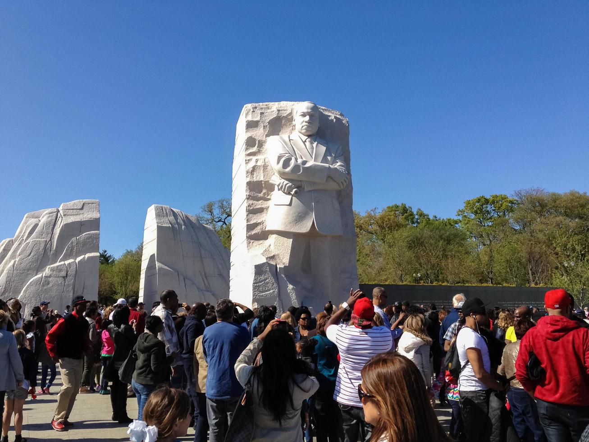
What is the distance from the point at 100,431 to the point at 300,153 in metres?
6.01

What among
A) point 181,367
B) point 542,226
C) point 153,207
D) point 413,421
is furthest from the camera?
point 542,226

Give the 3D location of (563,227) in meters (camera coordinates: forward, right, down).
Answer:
(30.09, 16.02, 0.39)

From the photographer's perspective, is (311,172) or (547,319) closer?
(547,319)

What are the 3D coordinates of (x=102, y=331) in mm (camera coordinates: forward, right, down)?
(6855, -2598, 1495)

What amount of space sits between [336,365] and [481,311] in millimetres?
1203

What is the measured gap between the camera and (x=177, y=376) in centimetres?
565

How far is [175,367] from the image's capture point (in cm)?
512

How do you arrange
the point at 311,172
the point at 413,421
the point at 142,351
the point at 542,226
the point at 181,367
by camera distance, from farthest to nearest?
the point at 542,226 > the point at 311,172 > the point at 181,367 > the point at 142,351 > the point at 413,421

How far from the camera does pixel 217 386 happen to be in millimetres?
3641

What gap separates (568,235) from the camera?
28.6 meters

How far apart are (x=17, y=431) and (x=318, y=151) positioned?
6798mm

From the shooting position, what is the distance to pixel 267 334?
113 inches

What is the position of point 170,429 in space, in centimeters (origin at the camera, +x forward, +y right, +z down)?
(225, -55, 93)

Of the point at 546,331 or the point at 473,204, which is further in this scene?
the point at 473,204

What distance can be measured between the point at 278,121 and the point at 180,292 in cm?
858

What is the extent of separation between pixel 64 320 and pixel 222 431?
281 centimetres

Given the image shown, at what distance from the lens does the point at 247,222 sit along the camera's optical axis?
31.6 ft

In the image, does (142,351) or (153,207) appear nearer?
(142,351)

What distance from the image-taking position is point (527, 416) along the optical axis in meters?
3.89

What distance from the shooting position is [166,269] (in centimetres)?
1656

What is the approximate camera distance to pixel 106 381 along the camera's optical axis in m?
7.91

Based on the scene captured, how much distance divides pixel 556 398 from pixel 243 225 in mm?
7279
